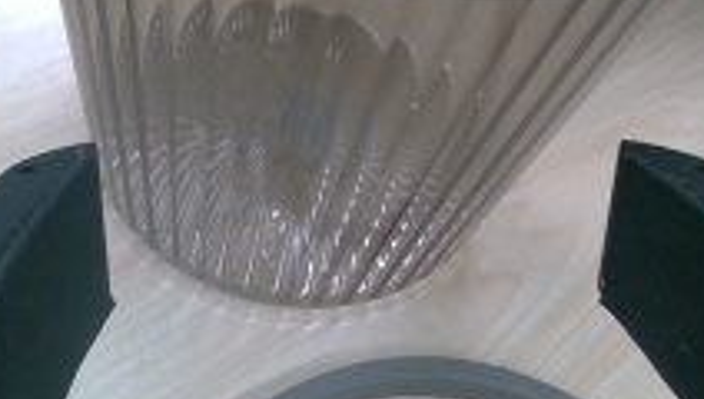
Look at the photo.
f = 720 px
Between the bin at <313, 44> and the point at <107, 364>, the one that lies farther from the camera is the point at <107, 364>.
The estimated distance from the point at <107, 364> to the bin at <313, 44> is 14.9 centimeters.
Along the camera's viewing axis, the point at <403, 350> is 27.0 centimeters out.
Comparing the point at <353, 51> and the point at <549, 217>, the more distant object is the point at <549, 217>.
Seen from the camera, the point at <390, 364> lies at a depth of 25.2 centimeters.
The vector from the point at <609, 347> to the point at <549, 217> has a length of 5.8 centimeters.
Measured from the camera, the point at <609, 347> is 29.1 centimeters away.
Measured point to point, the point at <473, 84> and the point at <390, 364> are 12.4 centimeters apart.
